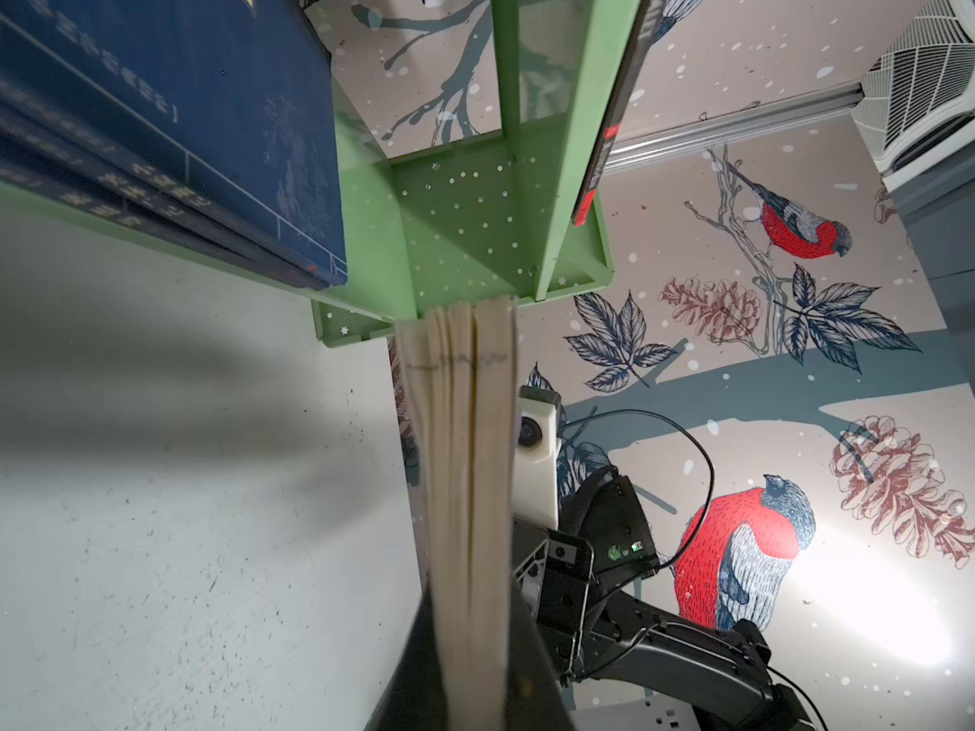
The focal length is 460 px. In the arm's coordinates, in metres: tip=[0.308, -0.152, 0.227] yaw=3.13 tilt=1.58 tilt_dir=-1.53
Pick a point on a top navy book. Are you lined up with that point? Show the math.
Top navy book: at (157, 34)
Where the gripper would land if lowered straight down: left of the image
Error right in the image ≈ -0.123 m (measured in the arm's xy plane; from this camera angle, the point appears right of the landing spot)
Error up in the image ≈ 0.081 m
Image right, in the arm's axes = (cos(yaw), sin(yaw)) = (cos(3.13), sin(3.13)) = (-1.000, 0.012)
Image up, in the arm's axes = (-sin(yaw), cos(yaw)) = (-0.012, -1.000)
Move = error right · image right + error up · image up = -0.123 · (-1.000, 0.012) + 0.081 · (-0.012, -1.000) = (0.122, -0.082) m
Goal = tip + move = (0.308, -0.152) + (0.122, -0.082) = (0.430, -0.234) m
Length of the move = √(0.122² + (-0.082)²) = 0.147 m
Lined up (within 0.02 m)? 0.147 ≥ 0.02, so no
